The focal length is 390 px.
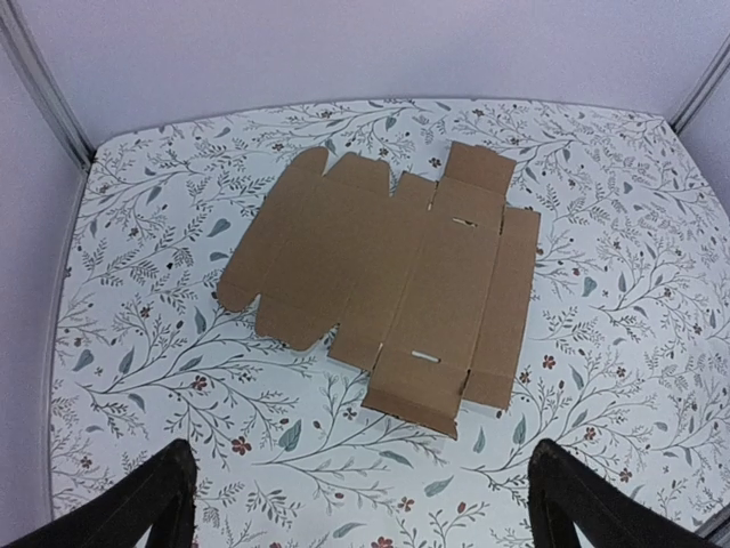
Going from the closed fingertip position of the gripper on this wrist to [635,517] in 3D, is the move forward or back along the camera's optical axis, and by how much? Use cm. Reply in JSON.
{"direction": "back", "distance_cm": 4.1}

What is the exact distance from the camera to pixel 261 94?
20.46 inches

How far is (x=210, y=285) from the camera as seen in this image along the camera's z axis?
40.6 centimetres

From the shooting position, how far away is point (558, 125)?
0.57 metres

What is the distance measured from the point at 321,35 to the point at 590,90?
0.49m

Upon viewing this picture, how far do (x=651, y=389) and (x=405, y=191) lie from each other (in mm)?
402

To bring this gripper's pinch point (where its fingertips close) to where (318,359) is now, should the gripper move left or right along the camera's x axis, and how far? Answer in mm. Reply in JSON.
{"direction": "left", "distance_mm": 43}

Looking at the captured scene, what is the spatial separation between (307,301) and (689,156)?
0.81 metres

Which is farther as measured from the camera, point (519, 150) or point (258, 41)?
point (519, 150)

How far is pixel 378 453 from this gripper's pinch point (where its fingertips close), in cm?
27.4

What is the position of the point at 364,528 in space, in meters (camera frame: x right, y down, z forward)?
(0.003, 0.239, 0.304)

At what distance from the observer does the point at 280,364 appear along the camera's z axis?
37.2 cm

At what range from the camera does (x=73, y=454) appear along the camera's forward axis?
30.5cm

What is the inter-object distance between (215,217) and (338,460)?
1.015ft

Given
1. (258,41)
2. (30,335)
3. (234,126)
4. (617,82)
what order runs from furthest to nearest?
(617,82)
(234,126)
(258,41)
(30,335)

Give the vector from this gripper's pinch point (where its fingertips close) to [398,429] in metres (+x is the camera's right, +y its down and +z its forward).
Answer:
(0.035, 0.102, 0.257)

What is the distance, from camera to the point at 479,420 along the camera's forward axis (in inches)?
13.98

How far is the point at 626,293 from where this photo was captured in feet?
1.41

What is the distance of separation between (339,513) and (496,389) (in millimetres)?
190

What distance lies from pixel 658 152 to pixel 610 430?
54.7cm

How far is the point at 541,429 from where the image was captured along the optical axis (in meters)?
0.35

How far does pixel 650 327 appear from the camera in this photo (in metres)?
0.41

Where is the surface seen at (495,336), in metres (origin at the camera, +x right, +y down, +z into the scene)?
(0.141, 0.071, 0.387)

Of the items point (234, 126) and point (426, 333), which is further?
point (234, 126)

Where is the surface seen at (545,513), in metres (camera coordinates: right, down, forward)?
(0.048, 0.064, 0.080)

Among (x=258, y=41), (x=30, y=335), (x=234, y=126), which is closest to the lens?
(x=30, y=335)

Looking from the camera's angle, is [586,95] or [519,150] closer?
[519,150]
